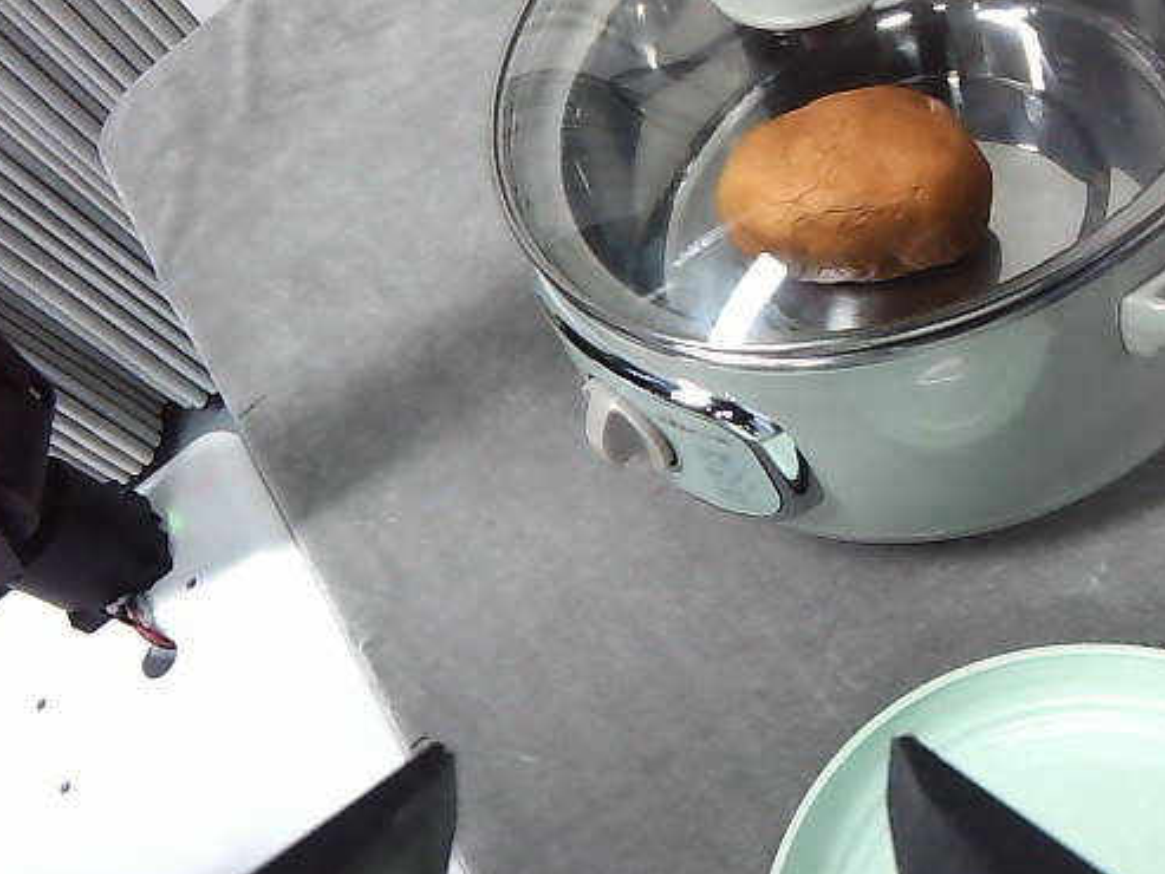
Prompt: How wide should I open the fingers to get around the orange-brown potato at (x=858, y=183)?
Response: I'd put it at 6.1 cm.

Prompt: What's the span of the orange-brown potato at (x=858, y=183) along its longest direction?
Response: Approximately 9.2 cm.

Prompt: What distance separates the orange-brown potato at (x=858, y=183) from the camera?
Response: Estimated at 34.2 cm.

